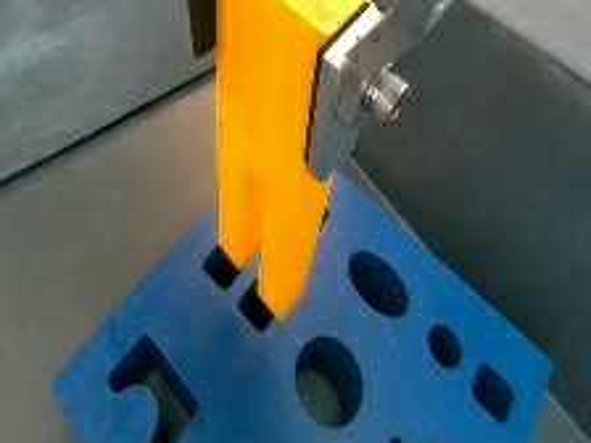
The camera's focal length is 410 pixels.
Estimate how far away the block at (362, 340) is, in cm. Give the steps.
Physical size ≈ 28.5 cm
Opposite edges: (93, 340), (523, 340)
Size in pixels = 523 - 93 = 430 px
Depth = focal length * physical size / size in pixels = 410 * 28.5 / 430 = 27.2 cm
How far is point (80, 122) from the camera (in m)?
0.39
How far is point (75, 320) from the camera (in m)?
0.31
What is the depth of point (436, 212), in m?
0.35
